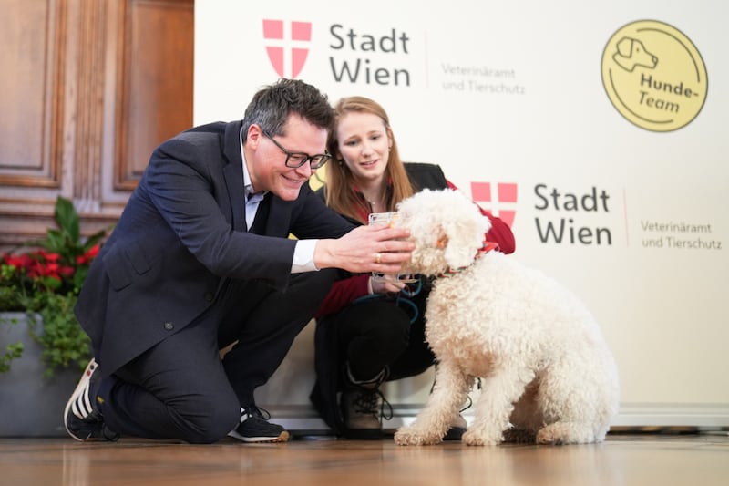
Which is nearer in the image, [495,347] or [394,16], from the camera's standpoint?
[495,347]

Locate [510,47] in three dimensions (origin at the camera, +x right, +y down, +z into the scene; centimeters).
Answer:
(65, -87, 345)

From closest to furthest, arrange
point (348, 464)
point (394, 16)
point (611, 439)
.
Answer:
point (348, 464) → point (611, 439) → point (394, 16)

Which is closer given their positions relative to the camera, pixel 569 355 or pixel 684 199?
pixel 569 355

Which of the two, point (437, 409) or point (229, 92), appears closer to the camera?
point (437, 409)

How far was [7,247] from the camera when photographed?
12.1 ft

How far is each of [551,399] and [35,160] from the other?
2786mm

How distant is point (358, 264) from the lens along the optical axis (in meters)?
2.05

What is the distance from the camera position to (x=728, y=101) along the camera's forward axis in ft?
12.0

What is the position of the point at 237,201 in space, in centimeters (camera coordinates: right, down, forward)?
(-38, -12, 228)

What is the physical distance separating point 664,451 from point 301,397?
5.10 feet

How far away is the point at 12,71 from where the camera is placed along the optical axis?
3.77m

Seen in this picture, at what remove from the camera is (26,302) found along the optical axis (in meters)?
3.10

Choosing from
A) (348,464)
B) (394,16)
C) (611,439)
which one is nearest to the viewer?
(348,464)

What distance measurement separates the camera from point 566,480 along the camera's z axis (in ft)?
4.16

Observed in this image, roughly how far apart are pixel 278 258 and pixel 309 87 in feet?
1.83

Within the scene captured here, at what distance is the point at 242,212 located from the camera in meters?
2.29

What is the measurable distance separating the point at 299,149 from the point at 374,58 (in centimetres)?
121

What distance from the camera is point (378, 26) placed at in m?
3.30

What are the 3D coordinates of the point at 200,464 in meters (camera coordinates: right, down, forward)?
(-0.33, 0.45, 1.57)

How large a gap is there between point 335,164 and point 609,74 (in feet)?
4.83

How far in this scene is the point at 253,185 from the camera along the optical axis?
2.38m

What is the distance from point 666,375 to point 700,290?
43 cm
